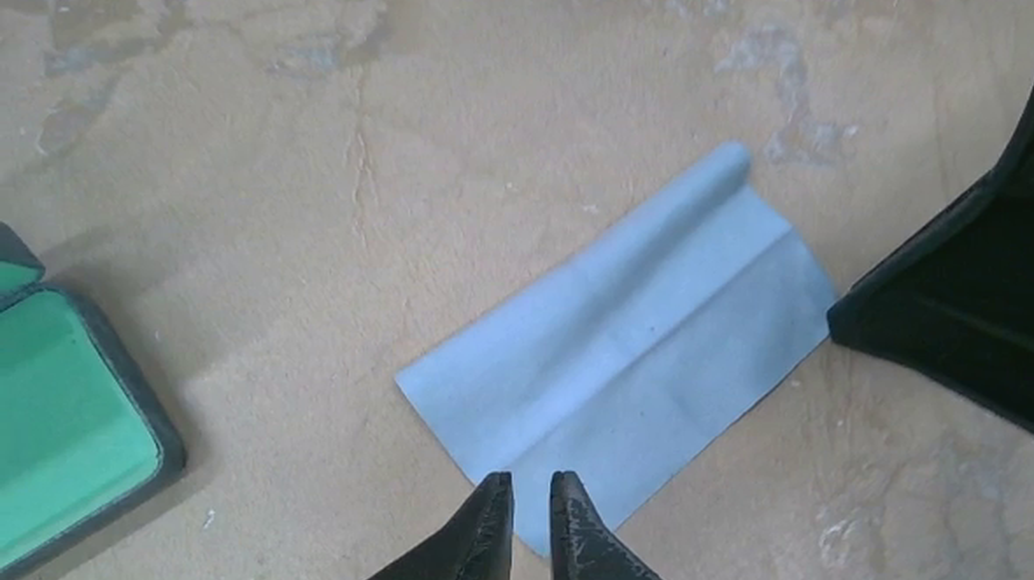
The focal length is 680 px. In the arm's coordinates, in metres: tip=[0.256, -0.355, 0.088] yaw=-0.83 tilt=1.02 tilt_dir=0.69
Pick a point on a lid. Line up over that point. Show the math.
Lid: at (21, 268)
Going straight down, the gripper lands at: (522, 490)
Gap right in the image: about -0.133 m
Gap up in the image: about 0.057 m
Image right, in the arm's axes = (cos(yaw), sin(yaw)) = (cos(-0.83), sin(-0.83)) = (0.675, -0.738)
Image up, in the arm's axes = (-sin(yaw), cos(yaw)) = (0.738, 0.675)
Move = gap right * image right + gap up * image up = -0.133 * (0.675, -0.738) + 0.057 * (0.738, 0.675) = (-0.048, 0.137) m
Target = tip + move = (0.256, -0.355) + (-0.048, 0.137) = (0.208, -0.218) m
Distance to move = sqrt((-0.048)^2 + 0.137^2) = 0.145 m
Lined up already (within 0.02 m)? 0.145 >= 0.02, so no
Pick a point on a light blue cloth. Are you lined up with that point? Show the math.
Light blue cloth: at (609, 370)
Going straight down, the gripper lands at: (522, 490)
Gap right in the image: about 0.027 m
Gap up in the image: about 0.039 m
Image right, in the arm's axes = (cos(yaw), sin(yaw)) = (cos(-0.83), sin(-0.83)) = (0.675, -0.738)
Image up, in the arm's axes = (-sin(yaw), cos(yaw)) = (0.738, 0.675)
Move = gap right * image right + gap up * image up = 0.027 * (0.675, -0.738) + 0.039 * (0.738, 0.675) = (0.047, 0.006) m
Target = tip + move = (0.256, -0.355) + (0.047, 0.006) = (0.303, -0.349) m
Distance to move = sqrt(0.047^2 + 0.006^2) = 0.047 m
Lined up (within 0.02 m)? 0.047 >= 0.02, so no
